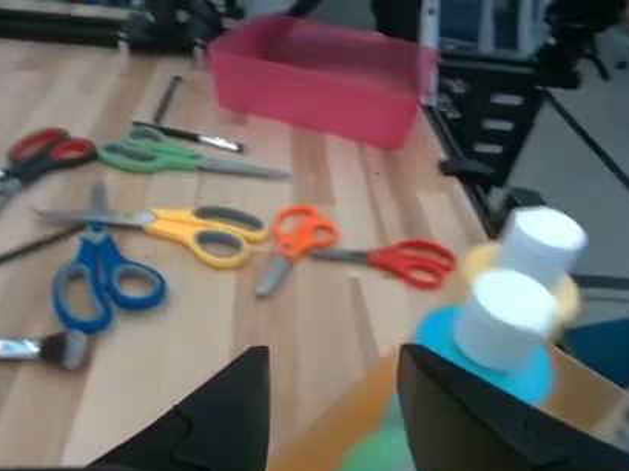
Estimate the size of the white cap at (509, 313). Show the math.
Actual size: about 3.2 cm
Edges: (484, 364), (527, 278)
Apparent size = sqrt((527 - 484)^2 + (364 - 278)^2) = 96 px
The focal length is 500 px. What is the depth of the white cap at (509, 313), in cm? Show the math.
Depth = focal length * actual size / apparent size = 500 * 3.2 / 96 = 16.7 cm
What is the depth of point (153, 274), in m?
0.380
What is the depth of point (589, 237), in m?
2.035
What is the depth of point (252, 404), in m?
0.079
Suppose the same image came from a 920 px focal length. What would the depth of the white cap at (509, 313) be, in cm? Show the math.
Depth = focal length * actual size / apparent size = 920 * 3.2 / 96 = 30.7 cm
